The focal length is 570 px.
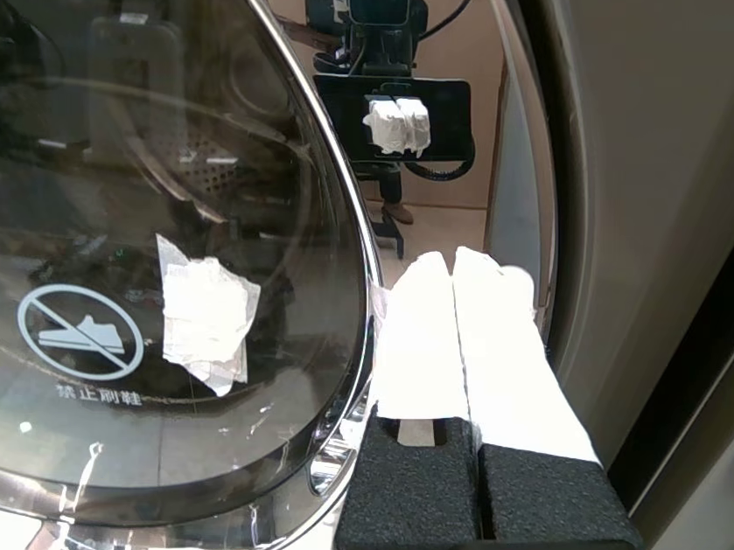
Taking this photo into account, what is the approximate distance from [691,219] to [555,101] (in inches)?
3.01

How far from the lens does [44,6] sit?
182 mm

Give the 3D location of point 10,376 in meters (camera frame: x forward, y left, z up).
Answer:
(0.280, 0.173, -0.049)

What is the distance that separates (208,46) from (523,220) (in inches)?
4.78

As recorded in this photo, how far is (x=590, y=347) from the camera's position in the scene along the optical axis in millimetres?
244

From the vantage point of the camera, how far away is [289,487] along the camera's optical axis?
1.019 ft

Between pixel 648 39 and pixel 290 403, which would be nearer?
pixel 648 39

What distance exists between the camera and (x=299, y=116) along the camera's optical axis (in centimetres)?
18.9

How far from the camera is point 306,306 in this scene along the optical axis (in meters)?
0.243

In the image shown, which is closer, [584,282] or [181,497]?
[584,282]

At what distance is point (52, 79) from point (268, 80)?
0.075 m

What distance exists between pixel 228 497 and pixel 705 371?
0.877 ft

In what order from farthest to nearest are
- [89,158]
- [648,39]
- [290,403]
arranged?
1. [290,403]
2. [89,158]
3. [648,39]

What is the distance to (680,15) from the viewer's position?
16.3 cm

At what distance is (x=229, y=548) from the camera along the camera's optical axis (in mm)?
332

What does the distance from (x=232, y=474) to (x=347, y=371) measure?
0.109 m

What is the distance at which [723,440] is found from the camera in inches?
10.30

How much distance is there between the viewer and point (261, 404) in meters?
0.283

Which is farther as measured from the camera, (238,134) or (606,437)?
(606,437)

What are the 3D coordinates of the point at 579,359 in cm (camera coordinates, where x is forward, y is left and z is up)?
(24.8, -9.5, -3.8)

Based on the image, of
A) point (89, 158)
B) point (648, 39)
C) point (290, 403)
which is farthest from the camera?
point (290, 403)

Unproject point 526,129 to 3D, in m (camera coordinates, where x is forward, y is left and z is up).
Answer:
(0.187, -0.053, 0.049)

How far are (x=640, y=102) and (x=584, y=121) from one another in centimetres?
1.8
